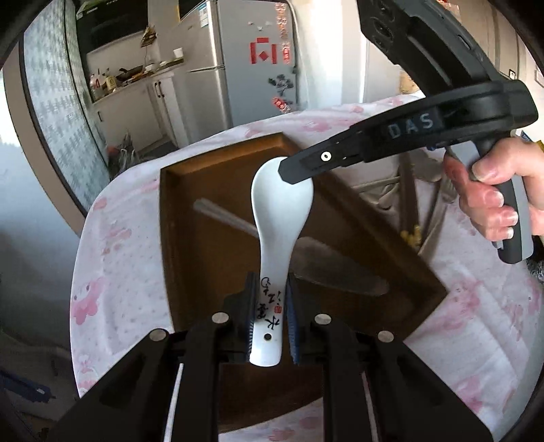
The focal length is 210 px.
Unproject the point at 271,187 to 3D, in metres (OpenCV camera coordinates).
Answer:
(0.001, -0.026, 0.142)

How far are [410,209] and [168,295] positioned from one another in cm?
23.9

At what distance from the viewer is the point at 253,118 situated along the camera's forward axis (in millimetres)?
828

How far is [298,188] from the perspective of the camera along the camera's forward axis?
143 mm

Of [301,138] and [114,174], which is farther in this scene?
[114,174]

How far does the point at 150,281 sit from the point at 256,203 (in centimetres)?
12.1

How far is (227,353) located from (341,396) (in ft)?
0.143

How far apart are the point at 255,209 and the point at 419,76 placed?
14.9 cm

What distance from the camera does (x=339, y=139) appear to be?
0.090 m

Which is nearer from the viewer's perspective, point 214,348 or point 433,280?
point 214,348

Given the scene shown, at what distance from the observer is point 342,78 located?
680 millimetres

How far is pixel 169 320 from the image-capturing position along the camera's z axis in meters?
0.137

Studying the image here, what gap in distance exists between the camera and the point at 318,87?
802mm

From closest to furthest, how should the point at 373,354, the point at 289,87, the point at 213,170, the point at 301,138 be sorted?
the point at 373,354, the point at 213,170, the point at 301,138, the point at 289,87

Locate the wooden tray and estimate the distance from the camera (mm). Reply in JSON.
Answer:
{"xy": [422, 269], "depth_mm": 122}

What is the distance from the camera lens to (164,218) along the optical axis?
176 mm

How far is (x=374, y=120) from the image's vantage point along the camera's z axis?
0.208ft

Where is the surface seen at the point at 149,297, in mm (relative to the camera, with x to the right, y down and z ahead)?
(-104, 63, 151)
